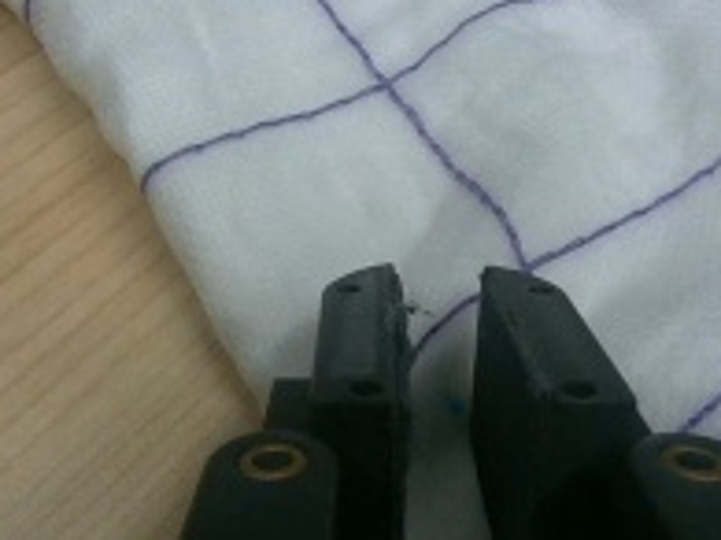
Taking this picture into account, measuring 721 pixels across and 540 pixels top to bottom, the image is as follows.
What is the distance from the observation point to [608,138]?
12.9 cm

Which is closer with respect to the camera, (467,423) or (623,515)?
(623,515)

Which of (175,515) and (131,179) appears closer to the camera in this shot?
(175,515)

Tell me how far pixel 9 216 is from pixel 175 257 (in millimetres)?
29

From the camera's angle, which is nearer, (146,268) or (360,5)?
(146,268)

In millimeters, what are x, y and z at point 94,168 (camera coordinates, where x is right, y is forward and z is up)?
(-45, 135, 17)

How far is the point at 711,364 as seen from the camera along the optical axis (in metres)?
0.102

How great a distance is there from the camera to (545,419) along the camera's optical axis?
0.241ft

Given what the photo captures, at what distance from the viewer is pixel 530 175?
0.123 meters

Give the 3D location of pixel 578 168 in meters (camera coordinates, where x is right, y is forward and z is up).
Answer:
(0.033, 0.124, 0.015)

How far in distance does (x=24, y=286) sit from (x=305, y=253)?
0.151 ft

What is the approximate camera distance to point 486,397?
0.092m

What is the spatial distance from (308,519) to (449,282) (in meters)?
0.054

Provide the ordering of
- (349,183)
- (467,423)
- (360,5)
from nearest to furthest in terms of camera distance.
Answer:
(467,423), (349,183), (360,5)

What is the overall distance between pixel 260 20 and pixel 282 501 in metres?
0.102

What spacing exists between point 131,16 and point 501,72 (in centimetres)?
6.3

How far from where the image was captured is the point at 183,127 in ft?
0.411

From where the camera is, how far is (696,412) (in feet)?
0.323

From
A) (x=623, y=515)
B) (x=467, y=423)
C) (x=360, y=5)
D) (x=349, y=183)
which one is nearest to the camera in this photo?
(x=623, y=515)

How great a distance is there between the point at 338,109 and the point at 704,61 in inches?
2.60

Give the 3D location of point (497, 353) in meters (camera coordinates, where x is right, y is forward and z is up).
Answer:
(0.015, 0.089, -0.009)

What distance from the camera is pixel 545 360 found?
0.080 metres

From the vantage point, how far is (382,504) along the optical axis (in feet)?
0.247
